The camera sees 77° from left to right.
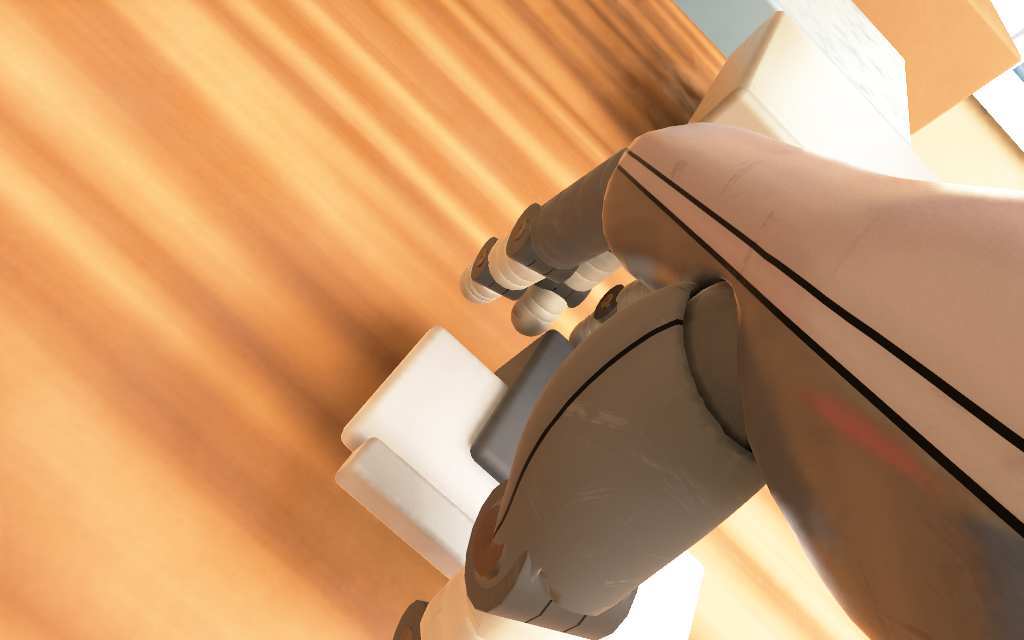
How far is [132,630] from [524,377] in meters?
0.11

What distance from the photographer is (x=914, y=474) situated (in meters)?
0.05

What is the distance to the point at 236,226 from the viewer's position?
0.21 metres

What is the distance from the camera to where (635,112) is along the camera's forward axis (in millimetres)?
423

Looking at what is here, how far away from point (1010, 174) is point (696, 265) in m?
2.75

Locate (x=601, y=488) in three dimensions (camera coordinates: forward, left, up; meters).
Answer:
(0.081, -0.011, -0.021)

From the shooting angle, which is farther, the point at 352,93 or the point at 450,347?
the point at 352,93

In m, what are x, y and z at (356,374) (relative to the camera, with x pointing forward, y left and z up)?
(0.213, 0.051, -0.018)

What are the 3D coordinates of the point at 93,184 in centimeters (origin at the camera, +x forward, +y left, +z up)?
(19.4, 12.6, 4.1)

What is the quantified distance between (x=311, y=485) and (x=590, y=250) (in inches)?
4.22

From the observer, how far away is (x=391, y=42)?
31.0cm

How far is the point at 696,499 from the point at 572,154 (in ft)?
0.98

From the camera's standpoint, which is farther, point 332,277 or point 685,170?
point 332,277

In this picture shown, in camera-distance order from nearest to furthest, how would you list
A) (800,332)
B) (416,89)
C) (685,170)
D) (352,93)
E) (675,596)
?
1. (800,332)
2. (685,170)
3. (675,596)
4. (352,93)
5. (416,89)

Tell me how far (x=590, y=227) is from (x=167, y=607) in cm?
13.4

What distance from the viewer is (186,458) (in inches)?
6.78

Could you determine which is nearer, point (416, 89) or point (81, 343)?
point (81, 343)

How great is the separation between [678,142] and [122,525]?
0.15 m

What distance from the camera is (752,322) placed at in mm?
68

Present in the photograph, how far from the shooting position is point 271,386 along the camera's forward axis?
195mm

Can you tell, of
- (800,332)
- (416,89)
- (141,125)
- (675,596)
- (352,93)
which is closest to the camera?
(800,332)

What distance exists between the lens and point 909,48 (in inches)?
56.72

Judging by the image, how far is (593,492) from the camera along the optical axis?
0.08m
